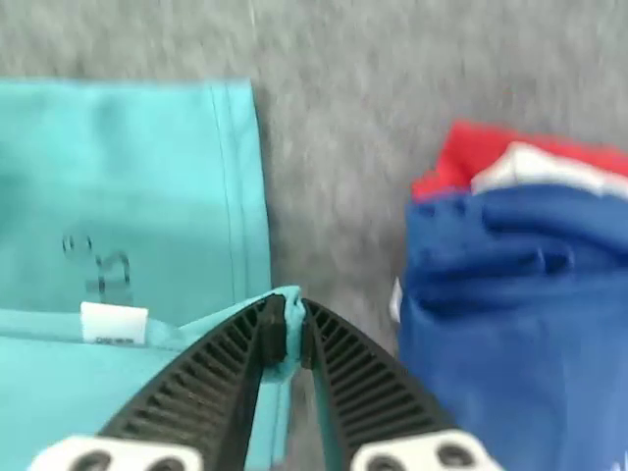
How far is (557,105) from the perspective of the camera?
23.1cm

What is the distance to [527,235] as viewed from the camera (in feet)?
0.475

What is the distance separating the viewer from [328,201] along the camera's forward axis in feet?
0.693

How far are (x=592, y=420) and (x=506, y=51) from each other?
0.174m

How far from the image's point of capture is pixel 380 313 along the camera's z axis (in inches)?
8.50

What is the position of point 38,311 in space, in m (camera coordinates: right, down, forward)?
(-0.119, 0.032, 0.185)

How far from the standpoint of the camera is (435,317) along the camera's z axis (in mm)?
140

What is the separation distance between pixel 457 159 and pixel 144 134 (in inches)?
5.28

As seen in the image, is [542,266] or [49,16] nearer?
[542,266]

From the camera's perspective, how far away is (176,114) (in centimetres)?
19.1

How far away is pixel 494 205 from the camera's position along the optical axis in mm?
151

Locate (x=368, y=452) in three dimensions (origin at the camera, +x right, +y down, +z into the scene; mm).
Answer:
(8, 36, 74)

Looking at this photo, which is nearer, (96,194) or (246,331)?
(246,331)

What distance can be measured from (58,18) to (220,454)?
198 millimetres

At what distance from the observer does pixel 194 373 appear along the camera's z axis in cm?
9.6

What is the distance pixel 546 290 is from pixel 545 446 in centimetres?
4.9

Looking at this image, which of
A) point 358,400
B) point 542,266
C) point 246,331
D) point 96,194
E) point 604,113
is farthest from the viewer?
point 604,113

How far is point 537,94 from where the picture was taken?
229 mm

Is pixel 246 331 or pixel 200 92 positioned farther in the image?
pixel 200 92

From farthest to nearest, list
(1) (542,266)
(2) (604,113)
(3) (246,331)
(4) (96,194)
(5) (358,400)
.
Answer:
(2) (604,113) → (4) (96,194) → (1) (542,266) → (3) (246,331) → (5) (358,400)

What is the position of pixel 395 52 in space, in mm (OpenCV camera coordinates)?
(35, -89, 216)

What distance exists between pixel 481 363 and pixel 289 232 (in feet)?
0.345

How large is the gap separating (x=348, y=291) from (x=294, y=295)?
0.078 meters
